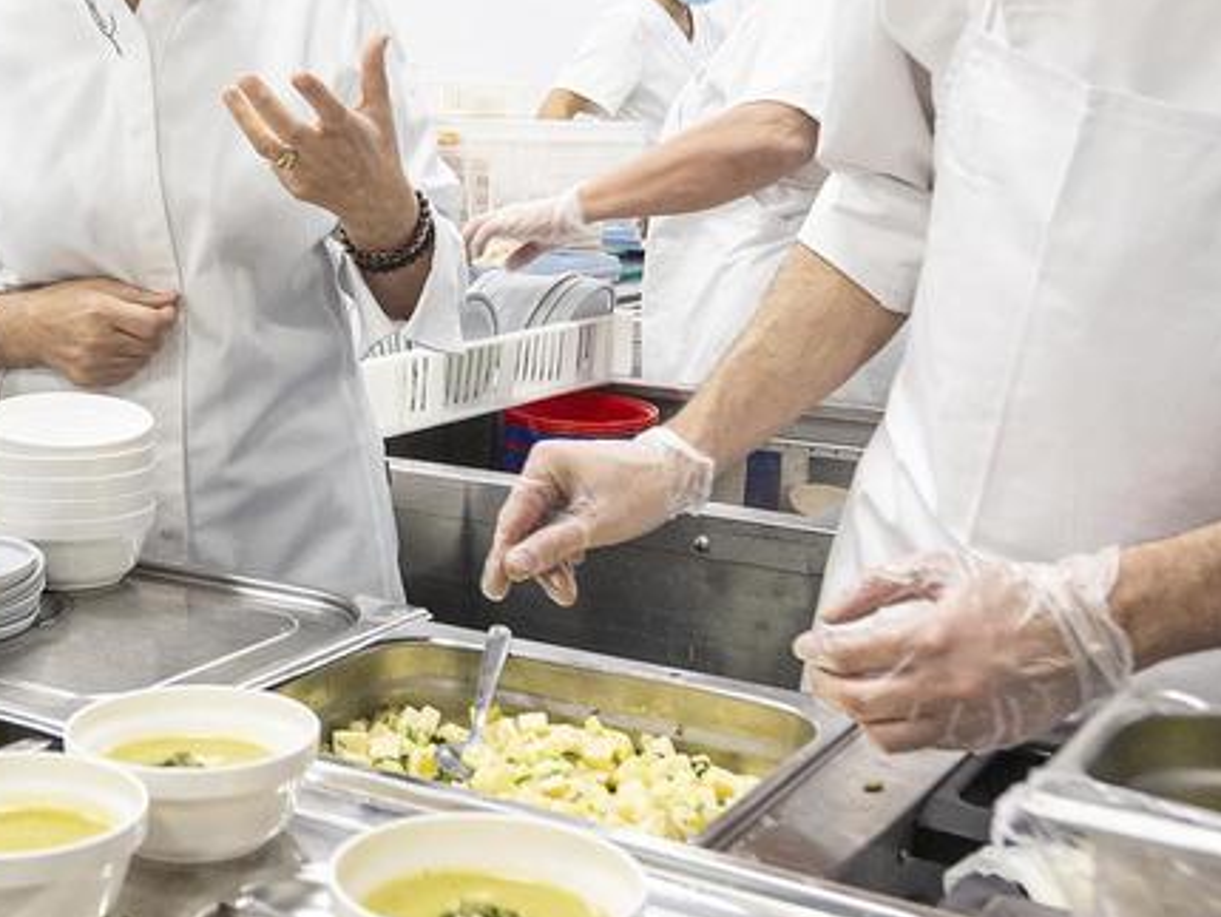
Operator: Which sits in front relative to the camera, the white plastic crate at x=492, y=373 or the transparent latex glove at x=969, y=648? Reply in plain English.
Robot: That's the transparent latex glove.
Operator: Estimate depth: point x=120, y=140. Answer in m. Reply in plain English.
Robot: Point x=120, y=140 sits about 1.94m away.
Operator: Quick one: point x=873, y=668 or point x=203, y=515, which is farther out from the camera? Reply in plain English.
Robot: My answer is point x=203, y=515.
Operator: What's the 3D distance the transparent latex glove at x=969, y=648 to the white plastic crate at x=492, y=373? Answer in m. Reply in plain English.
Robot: Approximately 1.18m.
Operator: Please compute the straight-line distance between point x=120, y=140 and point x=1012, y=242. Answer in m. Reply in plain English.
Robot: Somewhere around 0.85m.
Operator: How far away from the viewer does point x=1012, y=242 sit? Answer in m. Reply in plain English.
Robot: Around 1.34m.
